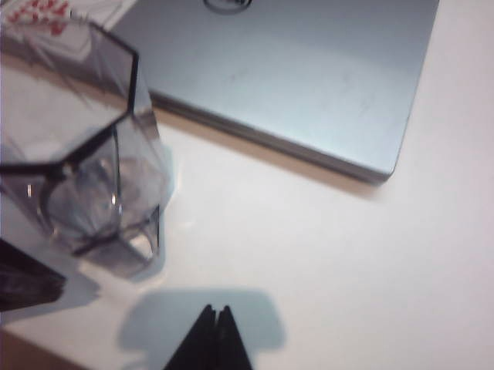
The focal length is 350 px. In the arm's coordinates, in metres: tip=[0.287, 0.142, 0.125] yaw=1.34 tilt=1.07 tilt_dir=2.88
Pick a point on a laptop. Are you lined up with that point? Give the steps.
Laptop: at (309, 85)
Where the gripper would land if lowered straight down: (223, 351)
Gap right in the image ≈ 0.050 m
Gap up in the image ≈ 0.167 m
Image right, in the arm's axes = (cos(yaw), sin(yaw)) = (cos(1.34), sin(1.34)) = (0.229, 0.973)
Image up, in the arm's axes = (-sin(yaw), cos(yaw)) = (-0.973, 0.229)
Move = gap right · image right + gap up · image up = 0.050 · (0.229, 0.973) + 0.167 · (-0.973, 0.229) = (-0.151, 0.087) m
Target = tip + move = (0.287, 0.142) + (-0.151, 0.087) = (0.136, 0.229) m
Distance to move = √((-0.151)² + 0.087²) = 0.174 m
Lined up (within 0.02 m)? 0.174 ≥ 0.02, so no
